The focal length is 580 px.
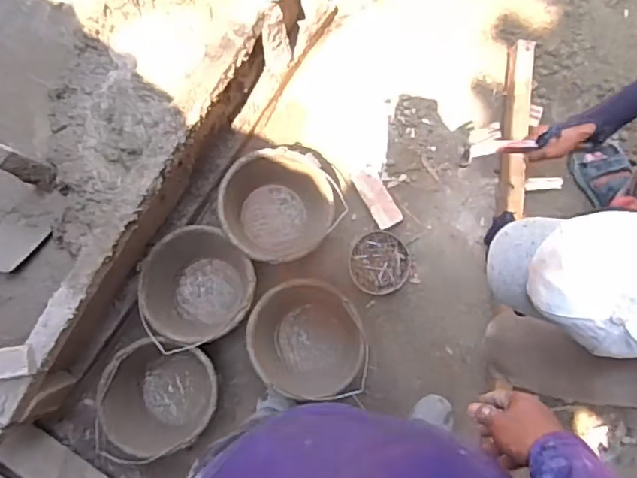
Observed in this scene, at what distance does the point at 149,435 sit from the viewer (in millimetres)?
1326

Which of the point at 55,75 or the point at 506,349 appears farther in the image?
the point at 55,75

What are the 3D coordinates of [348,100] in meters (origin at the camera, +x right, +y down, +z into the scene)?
(0.073, -0.331, 1.390)

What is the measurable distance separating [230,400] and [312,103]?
2.355 ft

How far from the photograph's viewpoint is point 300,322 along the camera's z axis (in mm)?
1333

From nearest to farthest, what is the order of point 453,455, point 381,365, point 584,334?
point 453,455
point 584,334
point 381,365

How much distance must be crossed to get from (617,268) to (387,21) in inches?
36.76

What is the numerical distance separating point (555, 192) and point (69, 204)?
1098mm

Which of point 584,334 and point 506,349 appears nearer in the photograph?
point 584,334

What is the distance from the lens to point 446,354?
1.305 meters

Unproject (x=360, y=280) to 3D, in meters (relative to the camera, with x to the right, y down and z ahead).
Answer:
(0.092, 0.092, 1.279)

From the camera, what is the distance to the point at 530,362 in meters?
1.040

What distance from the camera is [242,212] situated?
1.358 m

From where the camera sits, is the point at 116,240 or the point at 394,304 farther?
the point at 394,304

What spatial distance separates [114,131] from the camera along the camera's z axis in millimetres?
1230

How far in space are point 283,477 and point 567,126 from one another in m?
0.871

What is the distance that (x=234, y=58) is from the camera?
106.2 centimetres

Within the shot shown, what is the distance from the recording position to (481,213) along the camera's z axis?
133.5 centimetres

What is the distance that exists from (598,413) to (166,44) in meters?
1.250

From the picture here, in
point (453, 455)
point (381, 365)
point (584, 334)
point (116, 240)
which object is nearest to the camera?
point (453, 455)

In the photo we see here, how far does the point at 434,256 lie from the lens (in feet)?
4.396

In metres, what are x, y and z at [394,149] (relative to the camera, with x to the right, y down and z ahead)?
(0.179, -0.210, 1.363)

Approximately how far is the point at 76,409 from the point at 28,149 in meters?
0.612
